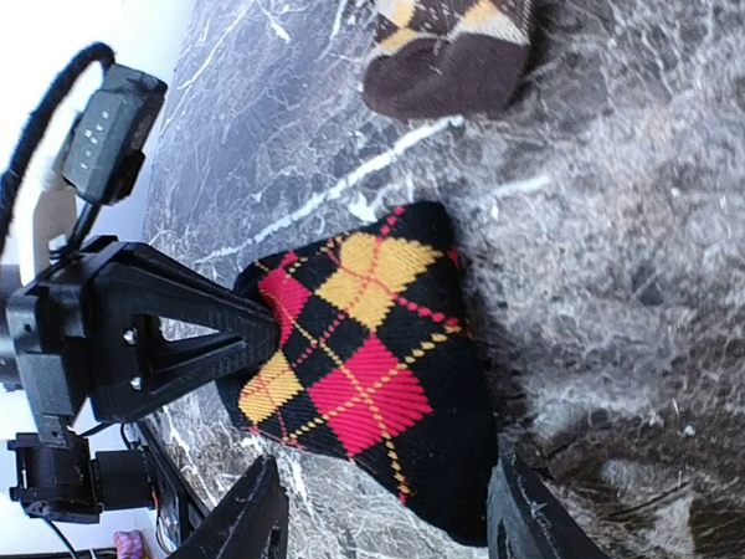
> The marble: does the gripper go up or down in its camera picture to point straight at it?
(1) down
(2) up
2
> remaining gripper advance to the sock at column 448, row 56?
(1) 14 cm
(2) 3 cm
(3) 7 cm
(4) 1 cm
3
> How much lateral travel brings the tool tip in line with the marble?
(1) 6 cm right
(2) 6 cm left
1
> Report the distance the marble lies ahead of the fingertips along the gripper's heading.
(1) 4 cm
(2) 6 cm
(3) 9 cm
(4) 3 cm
4
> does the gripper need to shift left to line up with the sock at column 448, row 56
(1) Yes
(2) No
2
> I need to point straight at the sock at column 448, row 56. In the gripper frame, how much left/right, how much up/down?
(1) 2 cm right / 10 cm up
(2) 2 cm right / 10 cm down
1
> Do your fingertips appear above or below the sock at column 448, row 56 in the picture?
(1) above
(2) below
2
